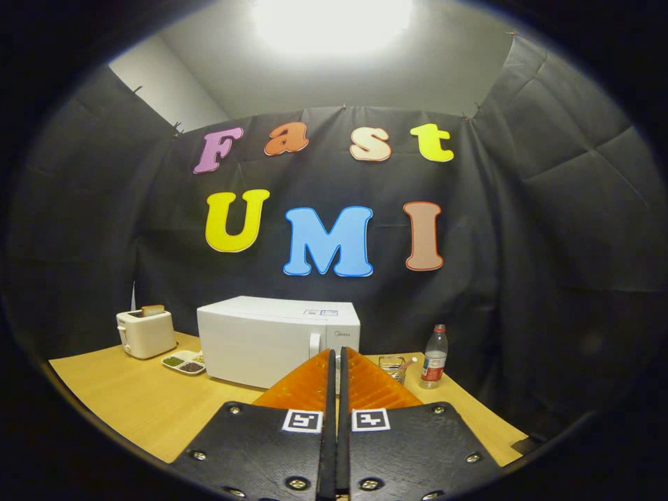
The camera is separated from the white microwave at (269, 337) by 457 mm.
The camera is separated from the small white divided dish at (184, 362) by 517 mm.
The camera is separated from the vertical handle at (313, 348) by 432 mm.
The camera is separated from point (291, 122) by 984 mm.
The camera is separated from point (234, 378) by 458 mm.
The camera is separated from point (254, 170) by 939 mm.
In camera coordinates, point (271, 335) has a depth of 457 mm.
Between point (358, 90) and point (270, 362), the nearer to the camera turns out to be point (270, 362).
